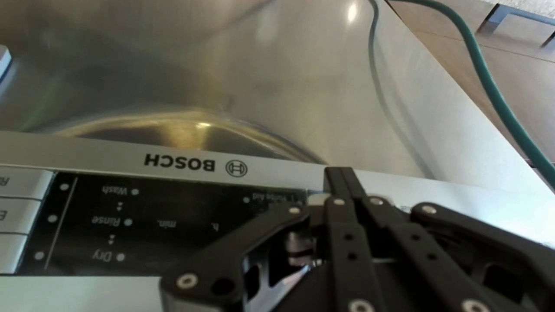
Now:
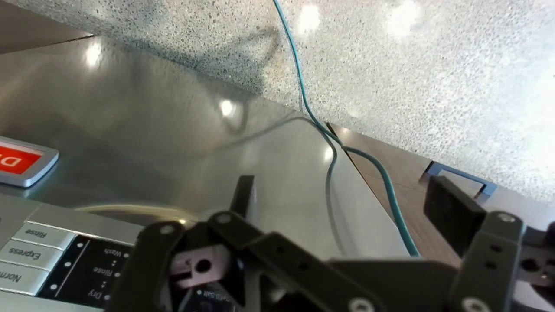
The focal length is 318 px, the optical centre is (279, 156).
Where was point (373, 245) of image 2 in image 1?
[445, 123]
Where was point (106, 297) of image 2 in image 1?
[120, 258]
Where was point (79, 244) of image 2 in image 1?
[64, 186]
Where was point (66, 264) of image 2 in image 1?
[51, 219]
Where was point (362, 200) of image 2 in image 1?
[420, 66]
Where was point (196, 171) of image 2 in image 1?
[208, 54]
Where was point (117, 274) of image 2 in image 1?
[127, 222]
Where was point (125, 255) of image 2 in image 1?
[134, 191]
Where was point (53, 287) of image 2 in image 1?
[38, 256]
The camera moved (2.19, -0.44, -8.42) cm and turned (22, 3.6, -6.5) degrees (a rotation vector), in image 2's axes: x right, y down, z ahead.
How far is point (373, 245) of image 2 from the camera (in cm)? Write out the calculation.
Match in image 1: (445, 123)
Lens distortion: small
Without the rotation = (445, 123) rotated by (-22, -3.6, 6.5) degrees = (423, 265)
Disparity in x = 423 − 373 = 50 px
Pixels from centre = 423 − 279 = 144 px
Depth = (focal length × move right − pixels from centre × move ahead) ÷ disparity = (318 × 2.19 − 144 × (-8.42)) ÷ 50 = (696.42 − (-1212.48)) ÷ 50 = 1908.9 ÷ 50 = 38.2 cm
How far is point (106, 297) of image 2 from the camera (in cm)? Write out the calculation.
Match in image 1: (120, 258)
Lens distortion: small
Without the rotation = (120, 258) rotated by (-22, -3.6, 6.5) degrees = (32, 401)
Disparity in y = 401 − 297 = 104 px
Pixels from centre = 401 − 156 = 245 px
Depth = (focal length × move down − pixels from centre × move ahead) ÷ disparity = (318 × (-0.44) − 245 × (-8.42)) ÷ 104 = (-139.92 − (-2062.9)) ÷ 104 = 1922.98 ÷ 104 = 18.5 cm
